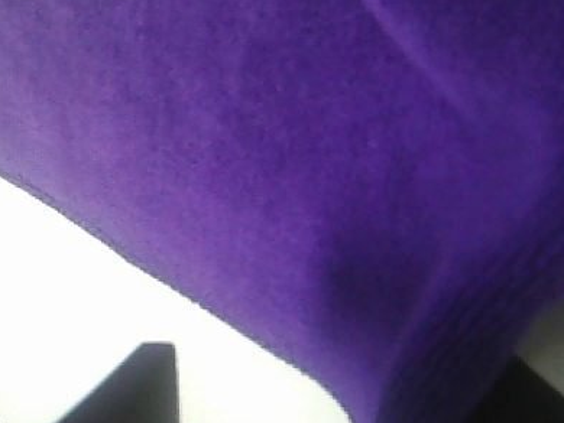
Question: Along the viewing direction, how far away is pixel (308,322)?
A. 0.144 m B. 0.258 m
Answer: A

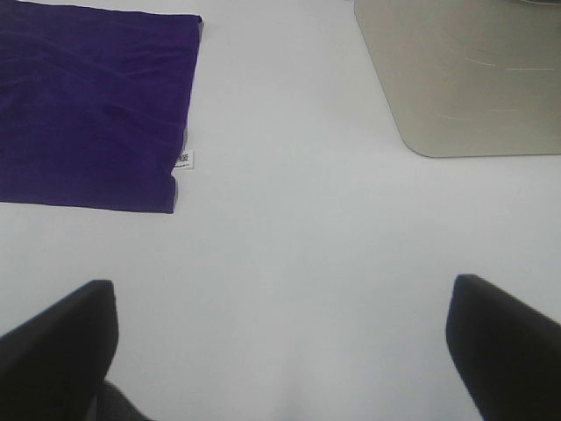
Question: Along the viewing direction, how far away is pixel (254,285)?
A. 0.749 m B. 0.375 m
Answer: B

